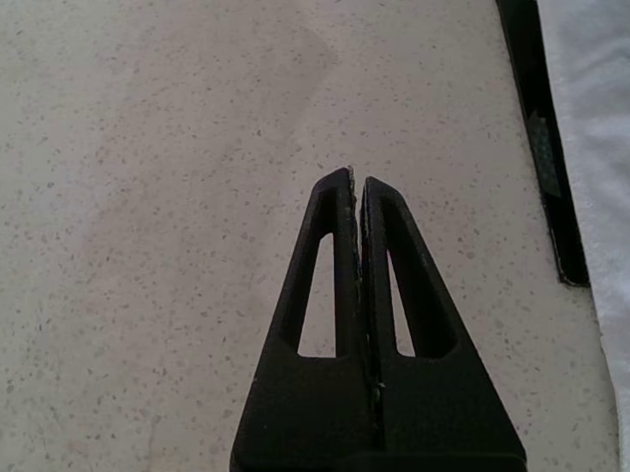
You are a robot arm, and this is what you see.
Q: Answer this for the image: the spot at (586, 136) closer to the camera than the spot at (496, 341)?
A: No
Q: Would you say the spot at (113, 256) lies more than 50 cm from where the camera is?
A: No
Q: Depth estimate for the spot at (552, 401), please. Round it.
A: Approximately 29 cm
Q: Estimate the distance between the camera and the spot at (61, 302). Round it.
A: Approximately 32 cm
